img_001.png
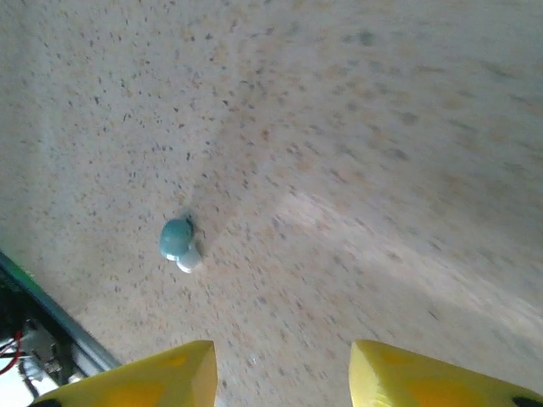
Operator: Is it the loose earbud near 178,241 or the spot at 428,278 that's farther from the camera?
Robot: The loose earbud near 178,241, by depth.
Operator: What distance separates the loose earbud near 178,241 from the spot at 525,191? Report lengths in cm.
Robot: I get 14.5cm.
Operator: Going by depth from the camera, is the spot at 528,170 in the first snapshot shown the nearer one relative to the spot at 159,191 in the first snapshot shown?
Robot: Yes.
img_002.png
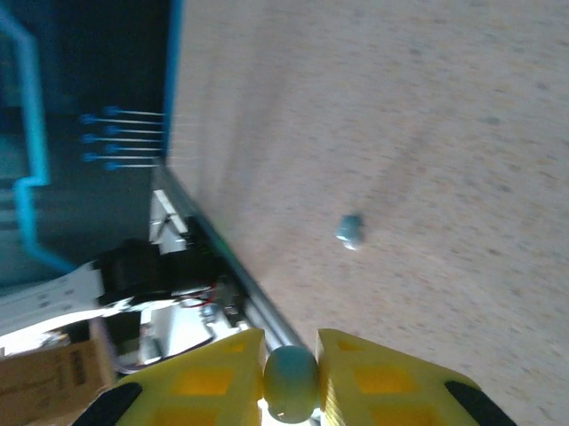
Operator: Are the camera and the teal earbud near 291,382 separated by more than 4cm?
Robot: Yes.
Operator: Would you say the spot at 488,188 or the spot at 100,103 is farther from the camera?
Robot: I think the spot at 100,103.
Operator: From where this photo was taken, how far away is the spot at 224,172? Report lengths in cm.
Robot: 47.3cm or so.
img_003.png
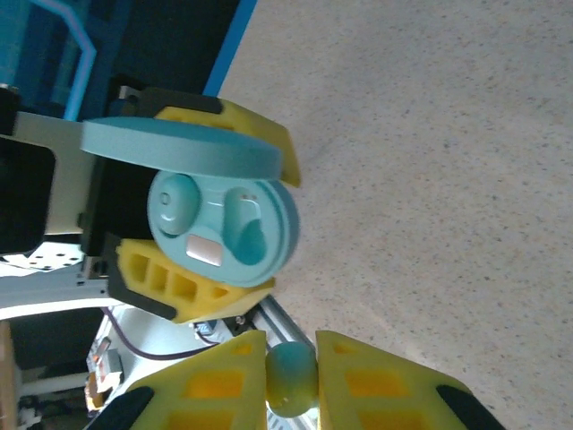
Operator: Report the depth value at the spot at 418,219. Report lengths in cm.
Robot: Around 36.9cm.
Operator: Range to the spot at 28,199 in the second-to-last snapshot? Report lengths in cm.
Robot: The spot at 28,199 in the second-to-last snapshot sits about 63.5cm away.
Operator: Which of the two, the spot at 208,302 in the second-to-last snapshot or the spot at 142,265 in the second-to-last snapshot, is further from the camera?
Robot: The spot at 208,302 in the second-to-last snapshot is the farther one.
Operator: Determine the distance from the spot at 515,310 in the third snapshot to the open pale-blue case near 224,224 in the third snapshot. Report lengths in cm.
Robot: The distance is about 29.4cm.
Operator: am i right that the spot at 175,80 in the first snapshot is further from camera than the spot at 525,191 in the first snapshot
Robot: Yes.
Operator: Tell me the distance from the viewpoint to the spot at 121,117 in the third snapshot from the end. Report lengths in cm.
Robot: 20.5cm or so.
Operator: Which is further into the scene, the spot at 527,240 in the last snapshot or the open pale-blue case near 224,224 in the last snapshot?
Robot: It's the spot at 527,240 in the last snapshot.
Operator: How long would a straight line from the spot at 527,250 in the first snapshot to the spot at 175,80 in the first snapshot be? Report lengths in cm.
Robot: Estimated: 15.3cm.
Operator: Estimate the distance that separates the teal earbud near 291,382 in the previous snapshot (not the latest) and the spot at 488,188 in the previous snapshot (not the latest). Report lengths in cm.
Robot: My estimate is 17.2cm.
